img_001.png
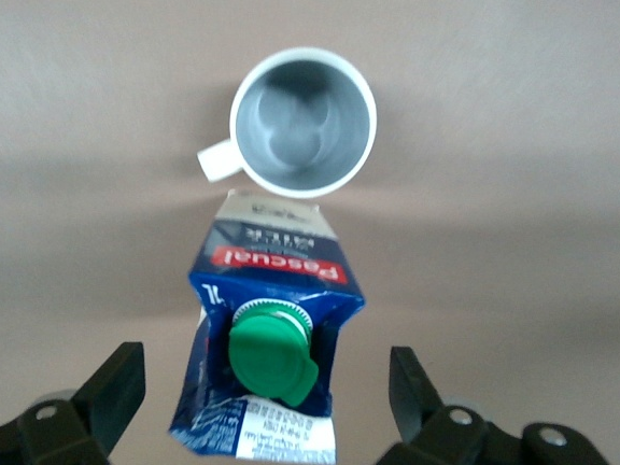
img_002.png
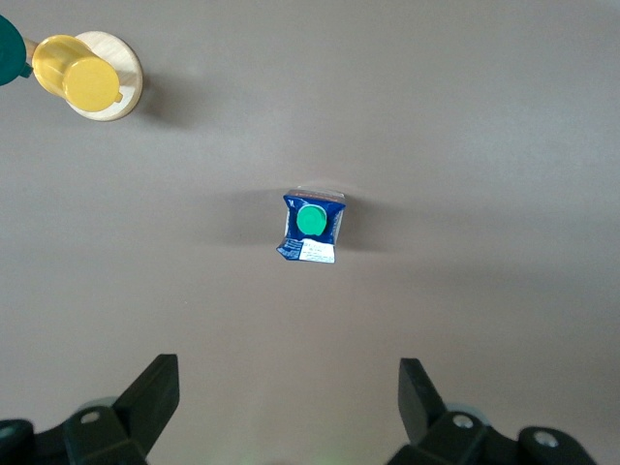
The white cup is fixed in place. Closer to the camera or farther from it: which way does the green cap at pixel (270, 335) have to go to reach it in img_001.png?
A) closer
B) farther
B
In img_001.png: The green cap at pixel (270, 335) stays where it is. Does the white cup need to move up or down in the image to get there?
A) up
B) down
B
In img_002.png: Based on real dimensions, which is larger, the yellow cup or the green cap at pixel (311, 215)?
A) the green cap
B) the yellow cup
B
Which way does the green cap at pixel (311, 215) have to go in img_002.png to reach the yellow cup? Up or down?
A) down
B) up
B
